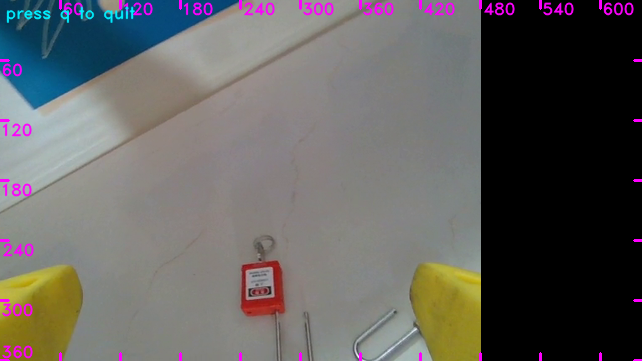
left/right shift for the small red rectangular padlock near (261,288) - 1.9 cm to the right
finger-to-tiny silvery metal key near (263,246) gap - 28.1 cm
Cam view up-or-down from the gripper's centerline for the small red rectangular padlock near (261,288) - Down
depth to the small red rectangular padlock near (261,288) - 31.3 cm
